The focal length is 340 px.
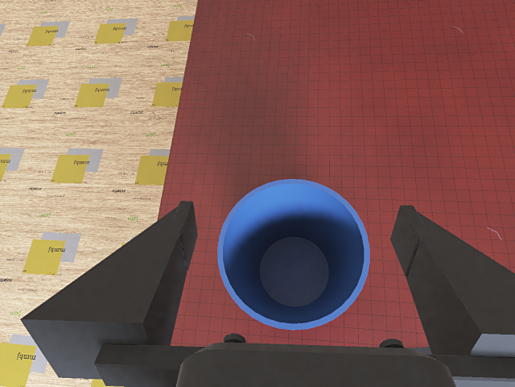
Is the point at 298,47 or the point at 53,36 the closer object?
the point at 298,47

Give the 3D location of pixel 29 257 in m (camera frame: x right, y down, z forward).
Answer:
(-0.844, 0.237, 1.262)

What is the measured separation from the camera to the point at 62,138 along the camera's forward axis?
4.739 ft

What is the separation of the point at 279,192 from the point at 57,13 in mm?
2054

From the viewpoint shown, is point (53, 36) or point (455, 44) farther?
point (53, 36)

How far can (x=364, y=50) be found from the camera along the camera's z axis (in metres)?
0.336

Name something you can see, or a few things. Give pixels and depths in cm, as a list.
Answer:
- cup [293,254]: 26.7 cm

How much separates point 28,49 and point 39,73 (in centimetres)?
18.2

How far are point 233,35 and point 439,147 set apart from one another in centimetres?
23.2

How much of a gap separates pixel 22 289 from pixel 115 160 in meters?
0.566

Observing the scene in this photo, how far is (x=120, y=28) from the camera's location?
164.3 centimetres

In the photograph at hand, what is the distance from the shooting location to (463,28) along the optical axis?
0.332 meters

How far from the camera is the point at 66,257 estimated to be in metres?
1.245

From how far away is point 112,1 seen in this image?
5.647 ft

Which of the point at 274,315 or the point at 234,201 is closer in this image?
the point at 274,315

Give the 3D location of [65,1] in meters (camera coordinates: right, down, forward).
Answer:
(-0.990, -0.986, 1.760)

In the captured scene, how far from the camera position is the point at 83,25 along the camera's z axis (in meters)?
1.681

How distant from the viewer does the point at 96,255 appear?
4.050 feet
